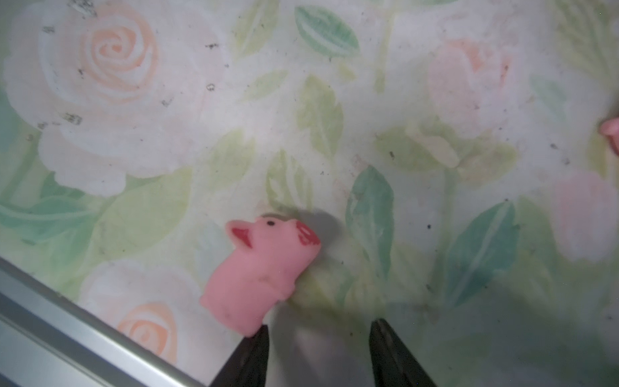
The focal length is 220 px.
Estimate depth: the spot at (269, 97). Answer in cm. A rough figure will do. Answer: 11 centimetres
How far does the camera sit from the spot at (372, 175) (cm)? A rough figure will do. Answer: 11 centimetres
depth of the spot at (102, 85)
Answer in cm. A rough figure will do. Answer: 11 centimetres
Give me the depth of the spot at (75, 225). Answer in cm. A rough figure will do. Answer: 11 centimetres
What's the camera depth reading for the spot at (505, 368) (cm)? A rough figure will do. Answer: 10 centimetres
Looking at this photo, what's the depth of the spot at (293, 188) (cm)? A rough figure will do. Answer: 11 centimetres
